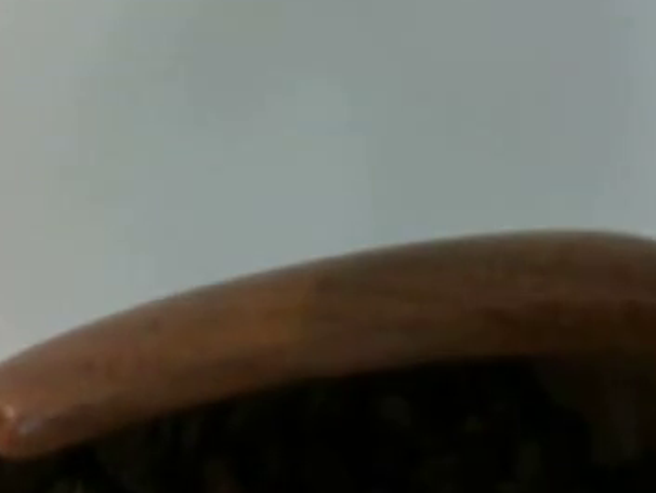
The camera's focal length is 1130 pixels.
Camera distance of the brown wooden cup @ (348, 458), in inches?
About 4.9 inches.
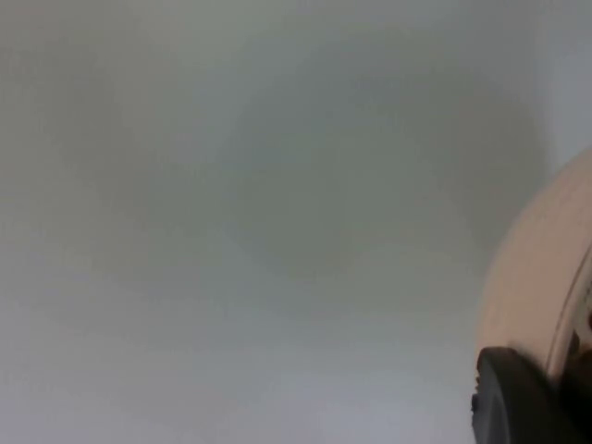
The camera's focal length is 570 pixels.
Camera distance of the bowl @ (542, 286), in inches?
About 4.2 inches.
